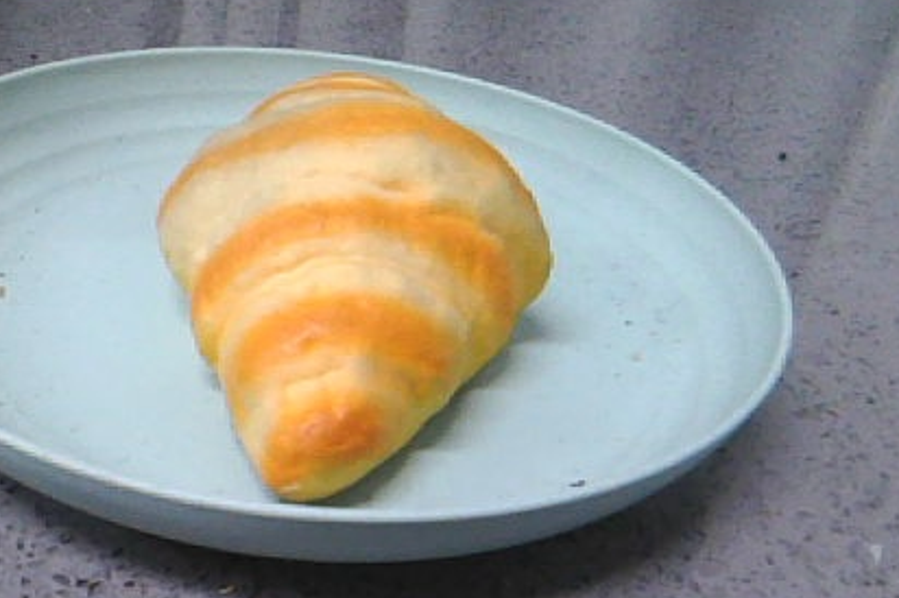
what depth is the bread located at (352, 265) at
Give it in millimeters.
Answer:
Approx. 204 mm
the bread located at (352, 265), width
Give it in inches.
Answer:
Approx. 3.0 in
